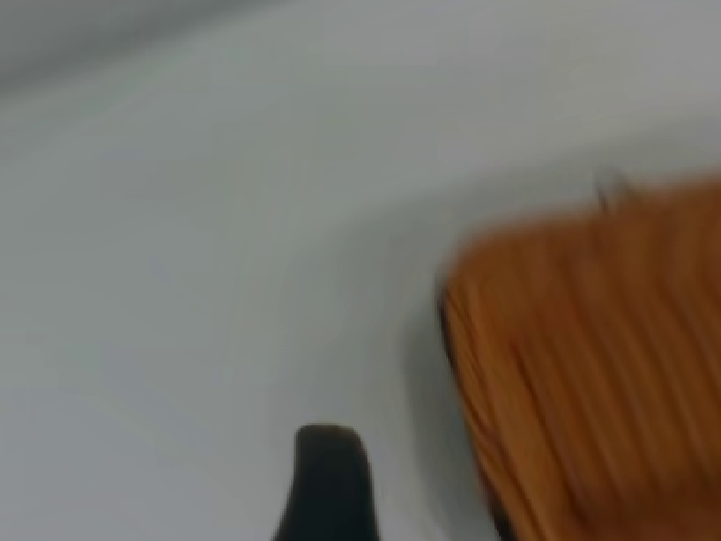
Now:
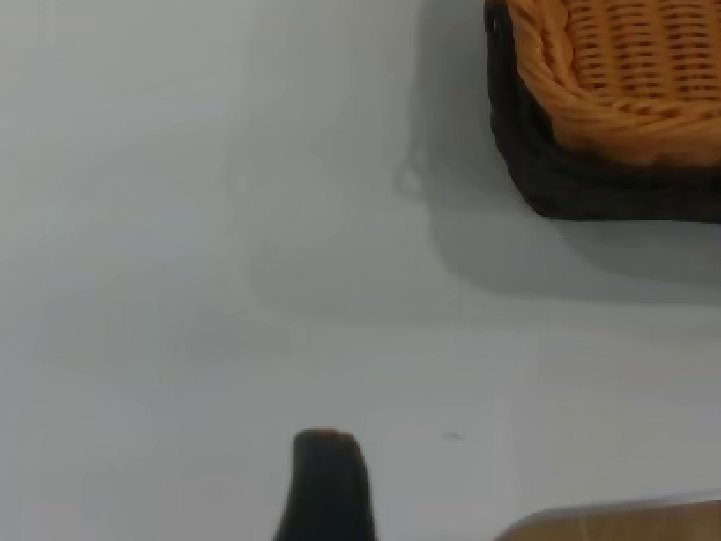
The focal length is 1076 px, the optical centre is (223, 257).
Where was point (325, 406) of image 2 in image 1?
out of view
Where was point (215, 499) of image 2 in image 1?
out of view
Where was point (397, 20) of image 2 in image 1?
[388, 397]
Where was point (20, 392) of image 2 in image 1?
out of view
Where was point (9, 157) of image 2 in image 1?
out of view
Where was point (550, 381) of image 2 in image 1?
out of view
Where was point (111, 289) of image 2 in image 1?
out of view
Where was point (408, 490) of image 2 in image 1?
out of view
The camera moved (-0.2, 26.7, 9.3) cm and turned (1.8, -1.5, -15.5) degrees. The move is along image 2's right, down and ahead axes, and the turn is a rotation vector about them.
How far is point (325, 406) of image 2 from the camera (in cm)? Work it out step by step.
Match in image 1: out of view, so can't triangulate
Depth by eye ≈ 49.5 cm
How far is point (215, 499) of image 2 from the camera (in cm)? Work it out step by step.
Match in image 1: out of view, so can't triangulate
Depth by eye ≈ 47.8 cm
